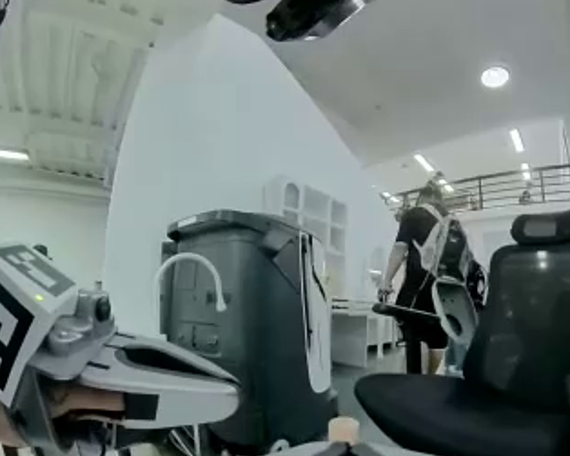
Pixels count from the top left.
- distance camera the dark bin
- Depth: 1.02 m.
